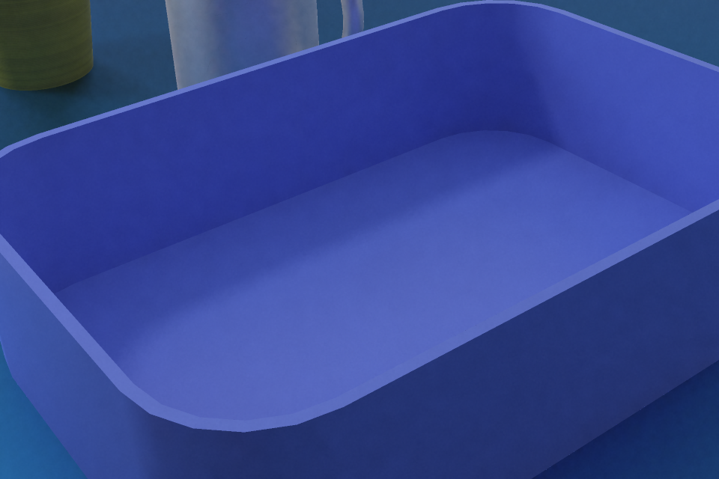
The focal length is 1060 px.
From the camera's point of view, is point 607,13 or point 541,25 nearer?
point 541,25

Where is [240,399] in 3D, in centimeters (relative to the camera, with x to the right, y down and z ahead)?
(-4.0, 5.4, 36.1)

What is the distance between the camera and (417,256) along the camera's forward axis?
0.431 meters

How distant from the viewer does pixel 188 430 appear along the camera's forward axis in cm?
25.6

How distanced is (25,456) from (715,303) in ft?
0.766

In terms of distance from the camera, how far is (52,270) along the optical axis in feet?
1.355

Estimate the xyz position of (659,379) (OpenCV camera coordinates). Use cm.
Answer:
(10.0, 4.6, 35.3)

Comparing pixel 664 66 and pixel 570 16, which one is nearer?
pixel 664 66

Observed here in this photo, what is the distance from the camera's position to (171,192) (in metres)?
0.433

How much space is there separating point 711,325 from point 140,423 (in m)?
0.198

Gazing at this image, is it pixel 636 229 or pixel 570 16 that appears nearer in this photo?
pixel 636 229

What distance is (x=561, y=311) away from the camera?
300mm

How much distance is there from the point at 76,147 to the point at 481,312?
0.164 metres

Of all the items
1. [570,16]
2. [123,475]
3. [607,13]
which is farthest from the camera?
[607,13]

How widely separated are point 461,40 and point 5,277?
0.251 m

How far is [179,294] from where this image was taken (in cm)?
41.4

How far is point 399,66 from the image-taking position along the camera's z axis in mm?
480

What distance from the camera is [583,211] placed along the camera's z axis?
1.494 ft

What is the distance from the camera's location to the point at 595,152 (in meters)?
0.487

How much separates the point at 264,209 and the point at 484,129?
12.4 cm

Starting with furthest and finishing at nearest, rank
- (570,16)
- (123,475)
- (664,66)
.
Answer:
(570,16) > (664,66) > (123,475)

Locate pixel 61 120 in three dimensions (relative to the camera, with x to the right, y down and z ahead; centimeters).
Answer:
(-15.6, -6.3, 55.6)

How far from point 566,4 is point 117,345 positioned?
40.4cm
